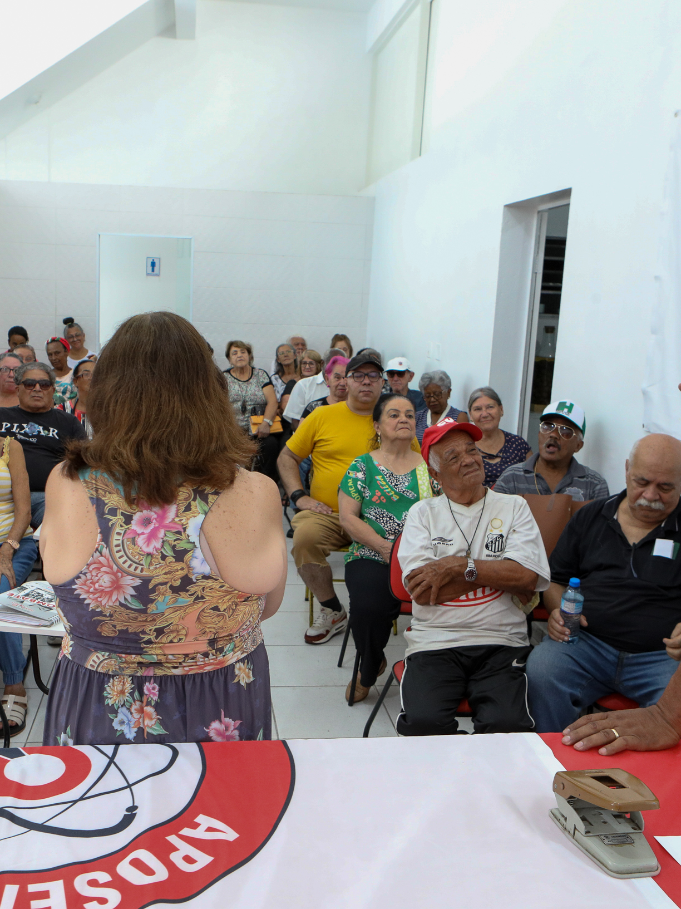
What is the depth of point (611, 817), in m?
1.08
